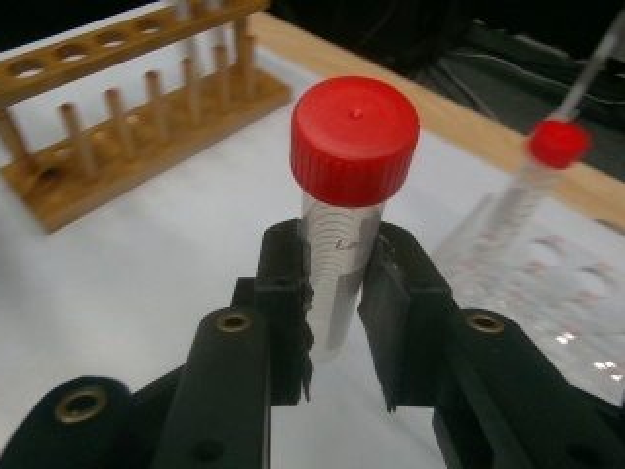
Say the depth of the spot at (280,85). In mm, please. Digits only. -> 392
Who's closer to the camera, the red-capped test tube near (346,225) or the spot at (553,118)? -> red-capped test tube near (346,225)
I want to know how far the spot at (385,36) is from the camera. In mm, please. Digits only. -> 1488
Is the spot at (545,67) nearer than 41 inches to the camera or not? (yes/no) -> no
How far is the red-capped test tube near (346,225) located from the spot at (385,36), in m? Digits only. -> 1.594
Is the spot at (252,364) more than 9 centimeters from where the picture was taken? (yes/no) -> no
